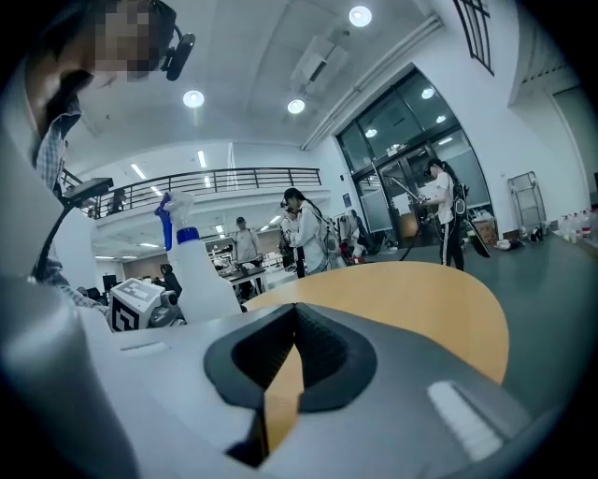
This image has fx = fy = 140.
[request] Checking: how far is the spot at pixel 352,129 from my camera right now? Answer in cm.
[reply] 368
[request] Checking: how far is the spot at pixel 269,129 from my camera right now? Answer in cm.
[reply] 408
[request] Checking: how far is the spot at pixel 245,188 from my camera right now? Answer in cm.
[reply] 385
